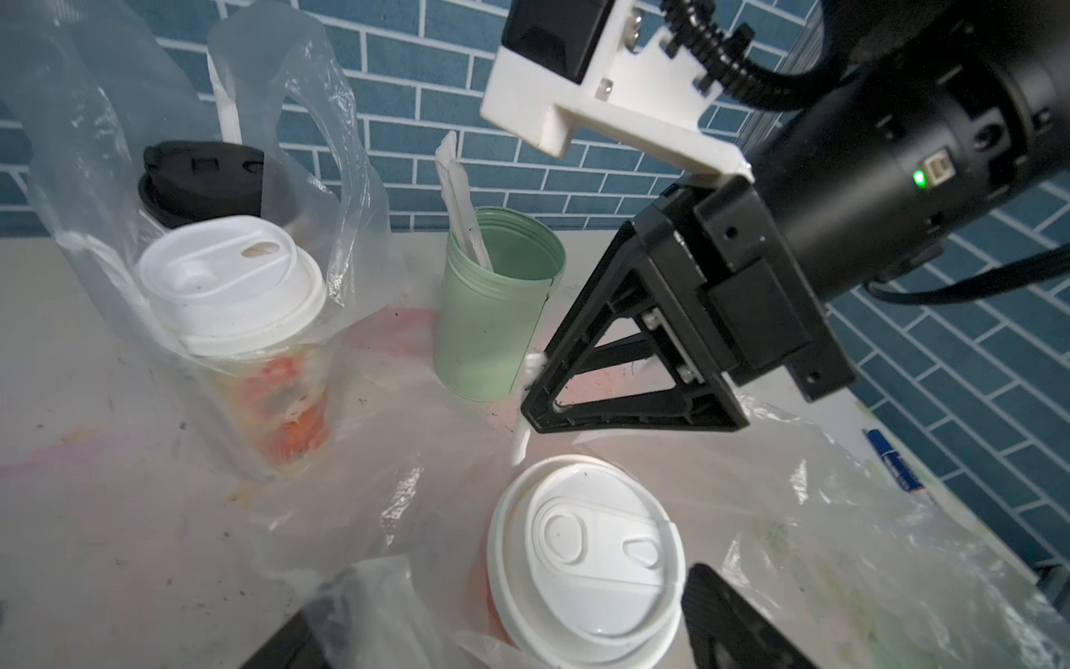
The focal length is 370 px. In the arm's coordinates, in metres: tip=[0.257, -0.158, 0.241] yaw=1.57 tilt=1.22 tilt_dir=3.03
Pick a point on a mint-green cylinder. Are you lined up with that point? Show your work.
Mint-green cylinder: at (492, 306)
Going straight down, the gripper lands at: (432, 667)
Error right in the picture ≈ 0.004 m
Error up in the picture ≈ 0.220 m
Picture right, in the arm's axes = (cos(yaw), sin(yaw)) = (cos(1.57), sin(1.57)) = (0.001, 1.000)
Picture up, in the arm's axes = (-sin(yaw), cos(yaw)) = (-1.000, 0.001)
Move = error right × picture right + error up × picture up = 0.004 × (0.001, 1.000) + 0.220 × (-1.000, 0.001) = (-0.220, 0.004) m
Target = tip + move = (0.257, -0.158) + (-0.220, 0.004) = (0.037, -0.154) m
Length of the move = √((-0.220)² + 0.004²) = 0.220 m
Lined up (within 0.02 m)? 0.220 ≥ 0.02, so no
